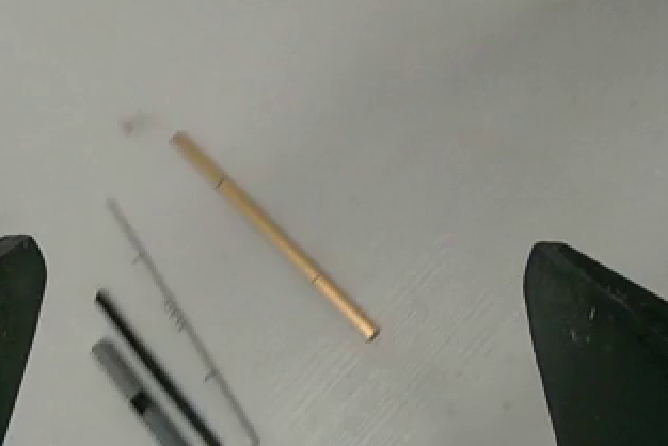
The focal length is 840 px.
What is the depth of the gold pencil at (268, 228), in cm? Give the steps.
Actual span ≈ 15.2 cm
Edge pixels: (174, 134), (375, 335)
Apparent span = √((375 − 174)² + (335 − 134)²) = 284 px
Distance = focal length × actual span ÷ apparent span = 840 × 15.2 ÷ 284 = 45.0 cm
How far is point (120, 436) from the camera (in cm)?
41.8
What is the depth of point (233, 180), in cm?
44.1
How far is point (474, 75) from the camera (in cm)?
42.4
